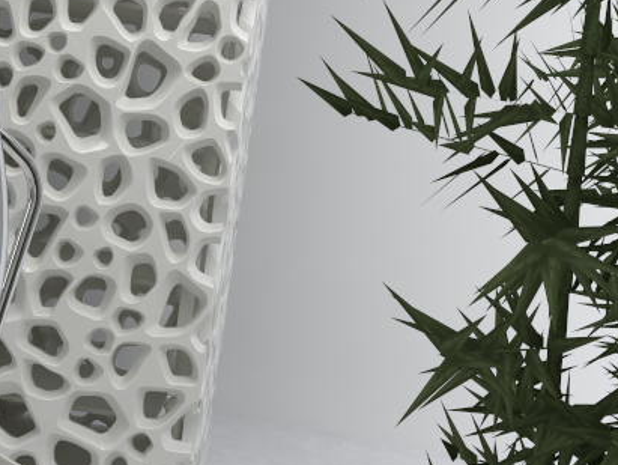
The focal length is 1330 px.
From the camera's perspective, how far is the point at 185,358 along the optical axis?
188 inches

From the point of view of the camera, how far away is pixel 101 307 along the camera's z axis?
4.55m

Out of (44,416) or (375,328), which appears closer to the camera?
(44,416)

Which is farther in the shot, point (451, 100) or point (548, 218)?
point (451, 100)

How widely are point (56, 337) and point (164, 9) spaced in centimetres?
170

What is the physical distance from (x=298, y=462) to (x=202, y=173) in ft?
6.67

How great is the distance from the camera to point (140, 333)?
4.52 metres

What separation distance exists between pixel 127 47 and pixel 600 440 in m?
3.20

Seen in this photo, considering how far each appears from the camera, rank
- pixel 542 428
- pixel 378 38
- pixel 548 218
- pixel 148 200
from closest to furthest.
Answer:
pixel 548 218, pixel 542 428, pixel 148 200, pixel 378 38

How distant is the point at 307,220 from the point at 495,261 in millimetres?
963

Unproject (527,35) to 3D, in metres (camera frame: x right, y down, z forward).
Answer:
(1.08, -0.98, 6.71)

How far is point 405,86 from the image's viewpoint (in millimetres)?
1547

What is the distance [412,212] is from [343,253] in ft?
1.32

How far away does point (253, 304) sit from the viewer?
22.3 ft

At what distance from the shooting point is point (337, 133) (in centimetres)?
674

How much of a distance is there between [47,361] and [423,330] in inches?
126

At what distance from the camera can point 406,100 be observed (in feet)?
22.1

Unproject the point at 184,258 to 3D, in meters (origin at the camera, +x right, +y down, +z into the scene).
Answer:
(-0.42, 0.09, 4.51)

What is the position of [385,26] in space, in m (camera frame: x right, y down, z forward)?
(0.38, -1.04, 6.71)

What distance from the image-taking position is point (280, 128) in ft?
22.1

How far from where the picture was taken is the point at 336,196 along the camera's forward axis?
677 centimetres

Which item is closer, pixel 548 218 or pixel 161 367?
pixel 548 218

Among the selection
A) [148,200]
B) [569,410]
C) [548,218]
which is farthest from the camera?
[148,200]
